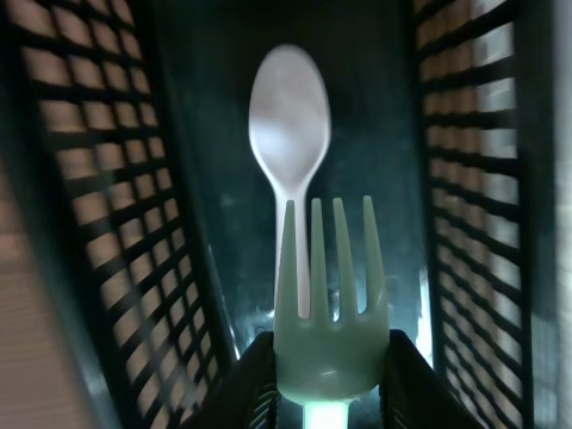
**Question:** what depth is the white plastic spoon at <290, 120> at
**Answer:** 15.7 centimeters.

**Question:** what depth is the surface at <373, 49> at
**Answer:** 15.3 centimeters.

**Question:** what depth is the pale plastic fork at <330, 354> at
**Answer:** 8.5 centimeters.

